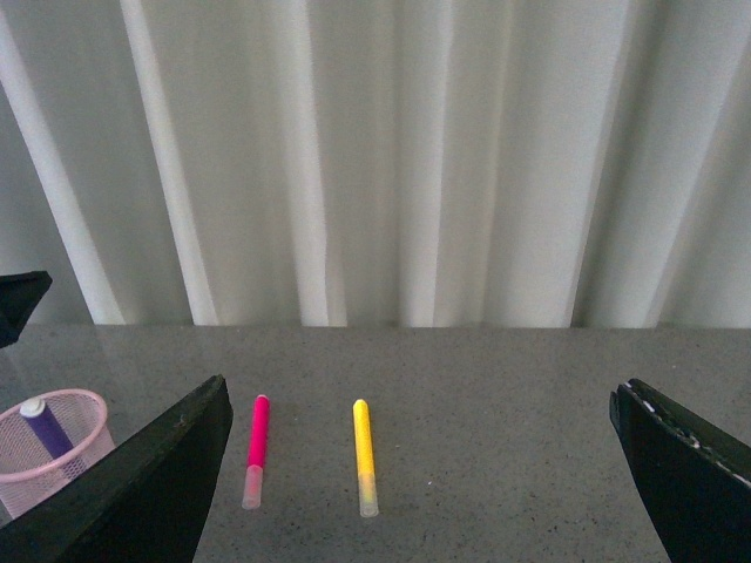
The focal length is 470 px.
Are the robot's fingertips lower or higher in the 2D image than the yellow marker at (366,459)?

higher

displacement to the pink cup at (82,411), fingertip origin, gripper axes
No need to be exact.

26 cm to the left, 22 cm down, 21 cm forward

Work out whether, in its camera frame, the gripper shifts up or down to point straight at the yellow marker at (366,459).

down

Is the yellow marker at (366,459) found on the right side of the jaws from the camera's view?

no

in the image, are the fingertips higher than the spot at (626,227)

no

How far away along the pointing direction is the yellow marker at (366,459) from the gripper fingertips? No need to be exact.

about 22 cm

